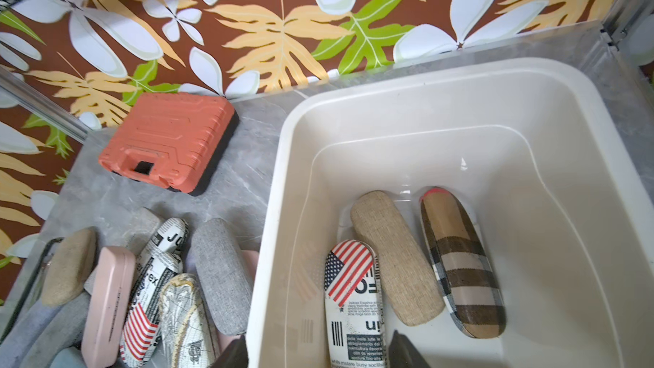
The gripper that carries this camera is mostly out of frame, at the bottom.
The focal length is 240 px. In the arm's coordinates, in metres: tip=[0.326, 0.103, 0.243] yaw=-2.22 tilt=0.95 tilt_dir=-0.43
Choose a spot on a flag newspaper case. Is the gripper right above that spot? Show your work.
Flag newspaper case: pixel (356, 316)
Going straight down, the gripper lands at: (361, 347)
Offset right in the picture ≈ -0.003 m
Offset up in the picture ≈ 0.028 m
Picture right, in the arm's axes = (cos(yaw), sin(yaw)) = (cos(-2.22), sin(-2.22)) = (-0.605, -0.797)
Picture up, in the arm's axes = (-sin(yaw), cos(yaw)) = (0.797, -0.605)
Move = offset right × picture right + offset up × picture up = -0.003 × (-0.605, -0.797) + 0.028 × (0.797, -0.605) = (0.024, -0.015) m
New position = tip + move = (0.326, 0.103) + (0.024, -0.015) = (0.350, 0.088) m
Distance to move = √(0.024² + (-0.015)²) = 0.028 m
Lined up (within 0.02 m)? 0.028 ≥ 0.02, so no
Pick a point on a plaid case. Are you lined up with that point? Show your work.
Plaid case: pixel (460, 261)
Going straight down, the gripper lands at: (361, 347)
Offset right in the picture ≈ 0.107 m
Offset up in the picture ≈ 0.075 m
Picture right, in the arm's axes = (cos(yaw), sin(yaw)) = (cos(-2.22), sin(-2.22)) = (-0.605, -0.797)
Picture up, in the arm's axes = (-sin(yaw), cos(yaw)) = (0.797, -0.605)
Move = offset right × picture right + offset up × picture up = 0.107 × (-0.605, -0.797) + 0.075 × (0.797, -0.605) = (-0.005, -0.131) m
New position = tip + move = (0.326, 0.103) + (-0.005, -0.131) = (0.321, -0.028) m
Distance to move = √((-0.005)² + (-0.131)²) = 0.131 m
Lined up (within 0.02 m)? 0.131 ≥ 0.02, so no
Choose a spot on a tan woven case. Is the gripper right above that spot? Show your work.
Tan woven case: pixel (393, 257)
Going straight down, the gripper lands at: (361, 347)
Offset right in the picture ≈ 0.044 m
Offset up in the picture ≈ 0.089 m
Picture right, in the arm's axes = (cos(yaw), sin(yaw)) = (cos(-2.22), sin(-2.22)) = (-0.605, -0.797)
Picture up, in the arm's axes = (-sin(yaw), cos(yaw)) = (0.797, -0.605)
Move = offset right × picture right + offset up × picture up = 0.044 × (-0.605, -0.797) + 0.089 × (0.797, -0.605) = (0.044, -0.089) m
New position = tip + move = (0.326, 0.103) + (0.044, -0.089) = (0.370, 0.014) m
Distance to move = √(0.044² + (-0.089)²) = 0.099 m
Lined up (within 0.02 m)? 0.099 ≥ 0.02, so no
